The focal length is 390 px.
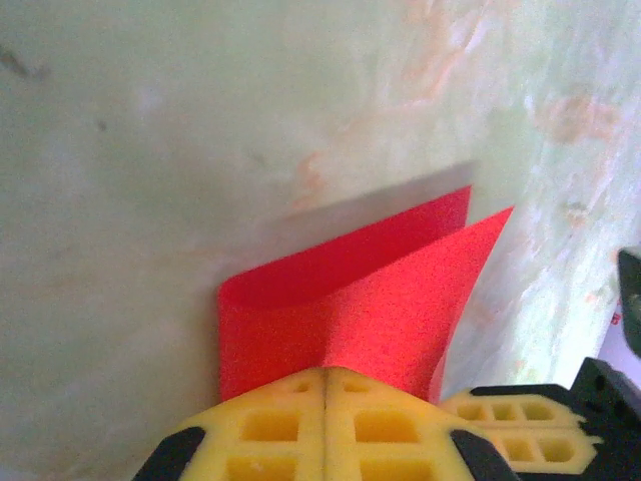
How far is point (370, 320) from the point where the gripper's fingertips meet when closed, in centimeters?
1.9

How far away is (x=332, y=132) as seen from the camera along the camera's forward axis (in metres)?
0.082

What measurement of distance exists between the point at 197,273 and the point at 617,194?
13.65 inches

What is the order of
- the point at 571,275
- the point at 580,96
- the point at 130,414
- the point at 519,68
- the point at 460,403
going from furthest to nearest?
the point at 571,275 > the point at 580,96 > the point at 460,403 > the point at 519,68 > the point at 130,414

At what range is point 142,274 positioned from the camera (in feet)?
0.209

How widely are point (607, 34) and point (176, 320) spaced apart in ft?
0.726

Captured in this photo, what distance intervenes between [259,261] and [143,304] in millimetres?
23

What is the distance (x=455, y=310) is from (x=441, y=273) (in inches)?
1.10

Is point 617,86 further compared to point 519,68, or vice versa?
point 617,86

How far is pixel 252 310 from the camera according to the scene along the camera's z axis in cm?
7.8

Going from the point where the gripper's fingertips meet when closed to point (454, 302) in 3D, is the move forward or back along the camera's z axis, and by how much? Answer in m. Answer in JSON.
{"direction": "forward", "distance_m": 0.052}

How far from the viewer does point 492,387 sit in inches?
6.46

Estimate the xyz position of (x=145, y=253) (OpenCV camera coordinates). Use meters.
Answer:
(-0.028, 0.002, 0.063)

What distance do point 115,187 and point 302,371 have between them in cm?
5.4

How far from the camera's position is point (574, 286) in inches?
11.58

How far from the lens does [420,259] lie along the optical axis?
11.7 centimetres

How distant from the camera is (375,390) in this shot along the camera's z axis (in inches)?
3.03

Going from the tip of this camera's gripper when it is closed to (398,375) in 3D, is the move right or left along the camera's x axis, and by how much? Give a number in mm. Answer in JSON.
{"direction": "right", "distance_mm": 25}

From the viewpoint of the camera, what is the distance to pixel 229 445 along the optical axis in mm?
60

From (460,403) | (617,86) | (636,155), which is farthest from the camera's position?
(636,155)

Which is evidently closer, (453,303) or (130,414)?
(130,414)

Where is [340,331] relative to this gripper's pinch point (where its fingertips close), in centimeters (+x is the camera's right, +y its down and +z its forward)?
(0.4, -0.7, 0.3)

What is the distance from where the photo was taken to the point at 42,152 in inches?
1.96

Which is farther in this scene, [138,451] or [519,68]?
[519,68]

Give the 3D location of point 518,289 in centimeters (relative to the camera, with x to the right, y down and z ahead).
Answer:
(10.2, 2.5, 20.2)

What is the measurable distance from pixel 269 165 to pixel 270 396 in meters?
0.044

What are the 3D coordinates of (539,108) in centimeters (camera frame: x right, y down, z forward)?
(8.6, -5.1, 15.3)
